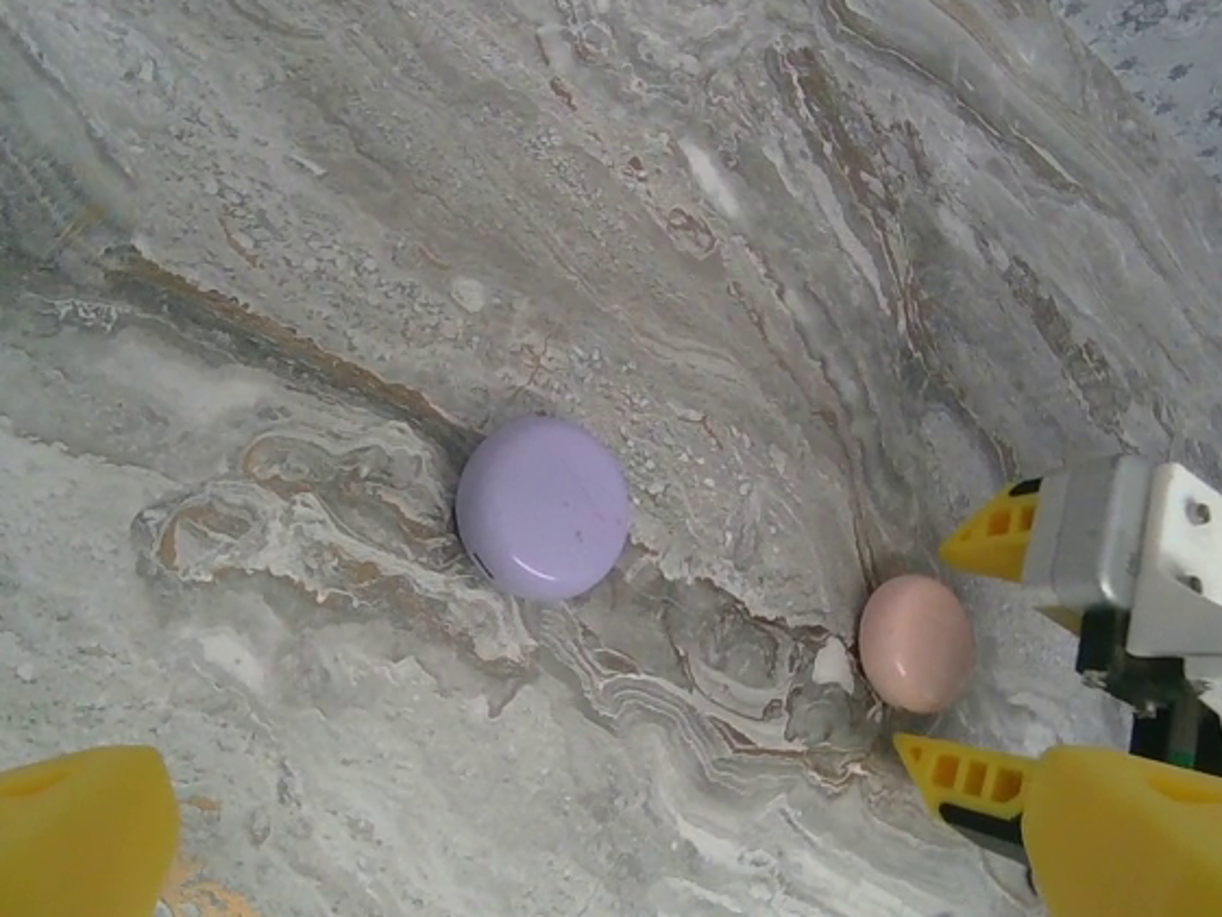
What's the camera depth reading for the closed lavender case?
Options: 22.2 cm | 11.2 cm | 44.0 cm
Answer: 22.2 cm
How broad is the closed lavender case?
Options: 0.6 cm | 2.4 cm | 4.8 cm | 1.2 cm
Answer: 4.8 cm
